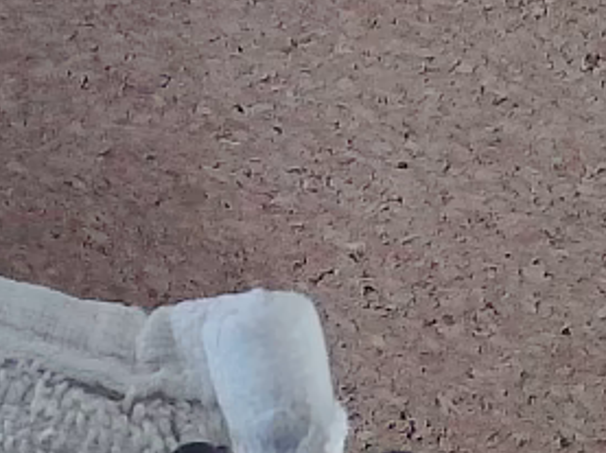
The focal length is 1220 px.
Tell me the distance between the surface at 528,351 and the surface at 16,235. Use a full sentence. The surface at 16,235 lies at a distance from the surface at 528,351 of about 6.2 centimetres.
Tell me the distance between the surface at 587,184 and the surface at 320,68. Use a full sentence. The surface at 320,68 lies at a distance from the surface at 587,184 of about 3.4 centimetres.
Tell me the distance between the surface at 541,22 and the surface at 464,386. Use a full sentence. The surface at 464,386 lies at a distance from the surface at 541,22 of about 4.3 centimetres.
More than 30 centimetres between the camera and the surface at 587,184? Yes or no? no
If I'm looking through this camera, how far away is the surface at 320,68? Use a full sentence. The estimated depth of the surface at 320,68 from the camera is 13.9 centimetres.
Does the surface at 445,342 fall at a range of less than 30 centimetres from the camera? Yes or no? yes
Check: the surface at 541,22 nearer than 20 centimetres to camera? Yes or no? yes
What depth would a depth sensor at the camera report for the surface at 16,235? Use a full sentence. The camera sees the surface at 16,235 at a depth of 14.2 centimetres.
